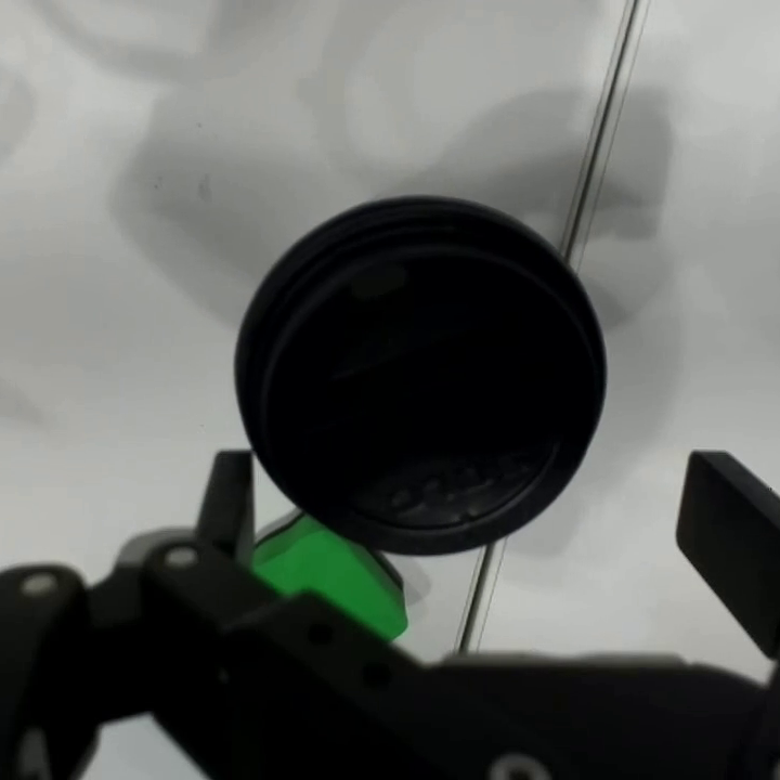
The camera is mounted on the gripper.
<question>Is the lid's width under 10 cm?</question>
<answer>yes</answer>
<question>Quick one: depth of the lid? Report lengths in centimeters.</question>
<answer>16.0 cm</answer>
